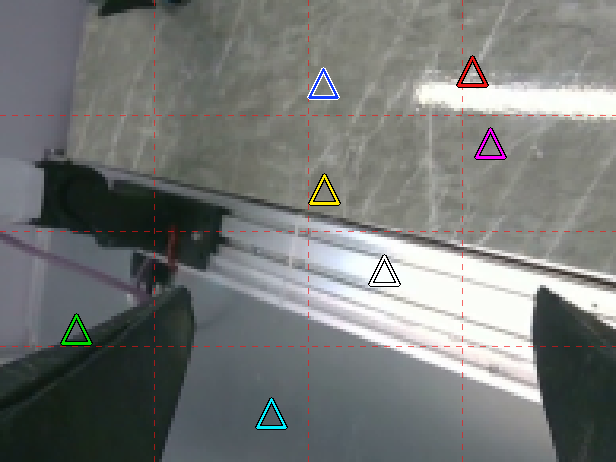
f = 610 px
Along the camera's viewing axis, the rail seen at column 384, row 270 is 0.494 m out.
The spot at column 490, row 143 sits 0.434 m from the camera.
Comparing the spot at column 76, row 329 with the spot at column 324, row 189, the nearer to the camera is the spot at column 324, row 189.
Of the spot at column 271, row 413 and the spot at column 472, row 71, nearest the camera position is the spot at column 472, row 71.
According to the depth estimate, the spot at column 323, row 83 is 0.551 m from the camera.
